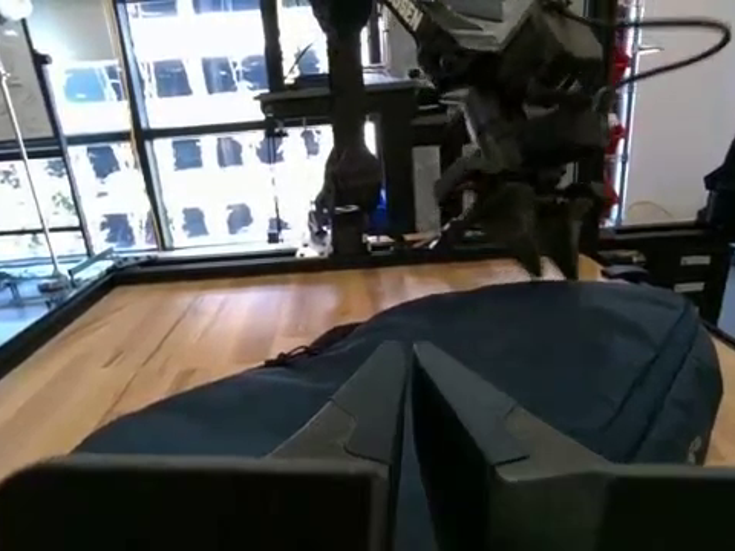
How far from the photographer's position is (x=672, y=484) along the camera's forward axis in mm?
35

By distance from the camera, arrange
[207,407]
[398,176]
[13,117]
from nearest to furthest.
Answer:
[207,407], [398,176], [13,117]

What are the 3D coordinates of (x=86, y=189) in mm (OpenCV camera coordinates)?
(-1923, -592, 3360)

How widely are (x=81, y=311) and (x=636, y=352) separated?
2.247 ft

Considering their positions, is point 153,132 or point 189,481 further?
point 153,132

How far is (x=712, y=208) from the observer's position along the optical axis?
2.621 ft

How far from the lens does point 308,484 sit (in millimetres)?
35

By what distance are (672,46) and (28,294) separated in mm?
4411

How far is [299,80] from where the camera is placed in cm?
131.7

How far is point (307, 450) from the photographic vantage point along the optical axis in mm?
61

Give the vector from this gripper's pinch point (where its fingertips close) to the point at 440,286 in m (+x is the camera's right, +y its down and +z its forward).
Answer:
(0.091, -0.004, 0.580)

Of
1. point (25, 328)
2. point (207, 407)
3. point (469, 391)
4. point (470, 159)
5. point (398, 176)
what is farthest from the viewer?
point (398, 176)

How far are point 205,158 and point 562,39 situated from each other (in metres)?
3.203

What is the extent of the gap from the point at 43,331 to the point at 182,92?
296.1cm

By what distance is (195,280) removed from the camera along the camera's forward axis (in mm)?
785

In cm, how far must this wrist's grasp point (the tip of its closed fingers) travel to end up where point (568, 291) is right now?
33.5

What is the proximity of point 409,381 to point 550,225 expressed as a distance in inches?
15.85

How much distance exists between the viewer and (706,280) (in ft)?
2.643

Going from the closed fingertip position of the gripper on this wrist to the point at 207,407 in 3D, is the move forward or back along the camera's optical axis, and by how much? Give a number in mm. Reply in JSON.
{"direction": "forward", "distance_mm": 214}

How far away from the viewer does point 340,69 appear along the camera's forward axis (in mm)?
667

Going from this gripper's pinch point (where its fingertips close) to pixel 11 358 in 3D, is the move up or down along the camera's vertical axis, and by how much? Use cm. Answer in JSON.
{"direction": "down", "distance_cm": 7.5}

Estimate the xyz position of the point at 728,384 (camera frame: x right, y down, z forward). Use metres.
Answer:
(0.316, 0.096, 0.432)

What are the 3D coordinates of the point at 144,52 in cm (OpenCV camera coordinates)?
(-140.5, -140.5, 310.5)

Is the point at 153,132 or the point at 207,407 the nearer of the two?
the point at 207,407

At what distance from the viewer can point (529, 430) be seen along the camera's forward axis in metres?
0.066

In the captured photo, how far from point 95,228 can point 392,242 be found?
10.763 ft

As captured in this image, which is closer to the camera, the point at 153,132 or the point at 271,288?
the point at 271,288
